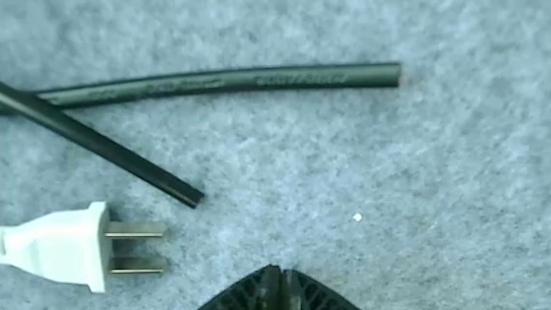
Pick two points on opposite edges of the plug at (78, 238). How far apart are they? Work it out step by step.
Actual span ≈ 2.0 cm
Endpoints: (78, 210), (78, 283)
Span in pixels = 283 - 210 = 73 px
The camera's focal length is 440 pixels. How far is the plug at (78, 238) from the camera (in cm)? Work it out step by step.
Depth = focal length * actual span / span in pixels = 440 * 2.0 / 73 = 12.1 cm
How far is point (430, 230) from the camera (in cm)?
12.3
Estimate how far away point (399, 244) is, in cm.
12.5
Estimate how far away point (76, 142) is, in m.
0.106
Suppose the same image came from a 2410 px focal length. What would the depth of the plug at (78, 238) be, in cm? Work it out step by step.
Depth = focal length * actual span / span in pixels = 2410 * 2.0 / 73 = 66.0 cm
